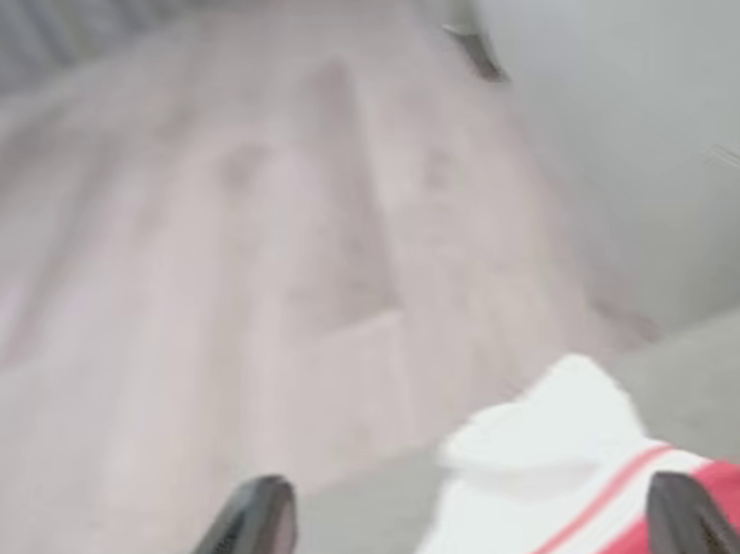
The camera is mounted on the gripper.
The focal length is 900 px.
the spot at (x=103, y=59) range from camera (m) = 3.372
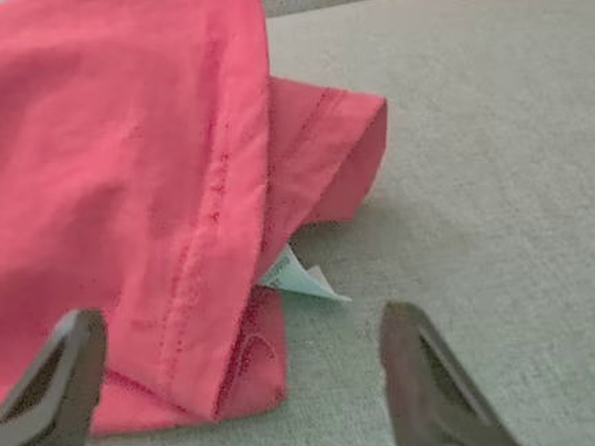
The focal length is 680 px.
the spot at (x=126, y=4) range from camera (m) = 0.204
